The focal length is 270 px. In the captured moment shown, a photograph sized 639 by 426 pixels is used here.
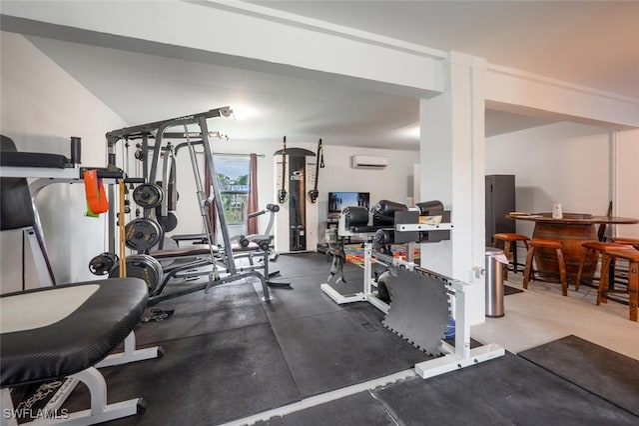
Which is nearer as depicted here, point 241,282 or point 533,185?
point 241,282

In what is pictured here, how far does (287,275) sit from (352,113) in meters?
2.60

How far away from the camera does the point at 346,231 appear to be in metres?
2.60

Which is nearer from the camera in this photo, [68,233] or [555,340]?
[555,340]

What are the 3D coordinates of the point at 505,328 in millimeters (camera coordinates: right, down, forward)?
(1631, 1010, 2361)

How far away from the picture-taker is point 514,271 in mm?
4172

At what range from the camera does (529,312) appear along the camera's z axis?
8.79 feet

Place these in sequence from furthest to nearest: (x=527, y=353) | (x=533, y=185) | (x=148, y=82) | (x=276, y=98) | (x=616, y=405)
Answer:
1. (x=533, y=185)
2. (x=276, y=98)
3. (x=148, y=82)
4. (x=527, y=353)
5. (x=616, y=405)

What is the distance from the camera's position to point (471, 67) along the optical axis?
7.85ft

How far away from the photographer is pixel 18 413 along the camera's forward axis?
142 cm

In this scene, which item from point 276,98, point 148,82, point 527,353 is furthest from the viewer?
point 276,98

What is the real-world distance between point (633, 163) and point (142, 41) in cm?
599

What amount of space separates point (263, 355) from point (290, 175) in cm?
415

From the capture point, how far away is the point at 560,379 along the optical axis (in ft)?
5.48

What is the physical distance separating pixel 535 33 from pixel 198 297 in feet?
13.3

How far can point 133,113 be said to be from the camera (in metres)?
3.96

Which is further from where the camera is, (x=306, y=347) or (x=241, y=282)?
(x=241, y=282)

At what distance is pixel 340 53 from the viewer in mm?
2027

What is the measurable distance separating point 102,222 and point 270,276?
2285 millimetres

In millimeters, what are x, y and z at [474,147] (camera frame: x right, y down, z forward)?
(1371, -578, 2381)

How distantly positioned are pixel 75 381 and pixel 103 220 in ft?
8.17

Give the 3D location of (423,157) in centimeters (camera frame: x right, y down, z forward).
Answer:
(101, -54, 261)

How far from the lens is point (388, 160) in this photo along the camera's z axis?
702 centimetres
